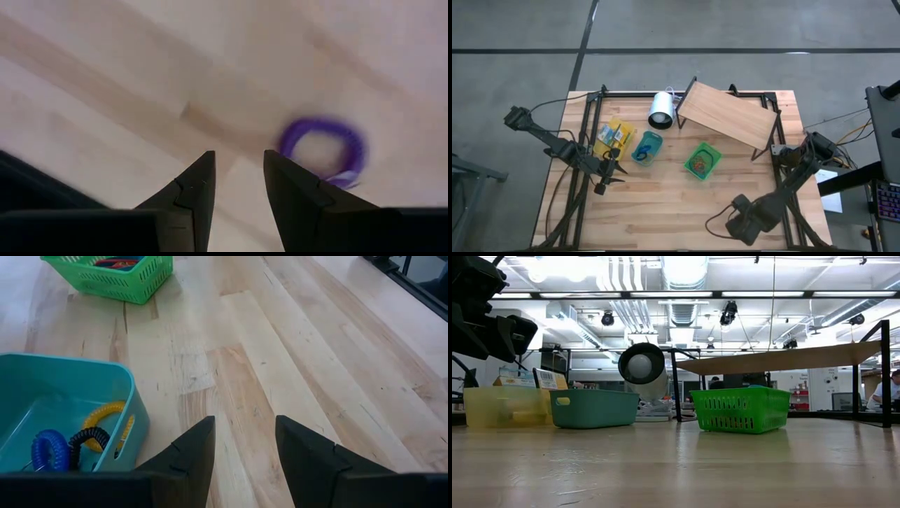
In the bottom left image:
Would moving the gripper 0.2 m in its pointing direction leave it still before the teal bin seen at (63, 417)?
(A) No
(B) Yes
(A) No

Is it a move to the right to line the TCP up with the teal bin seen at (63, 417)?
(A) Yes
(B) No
(B) No

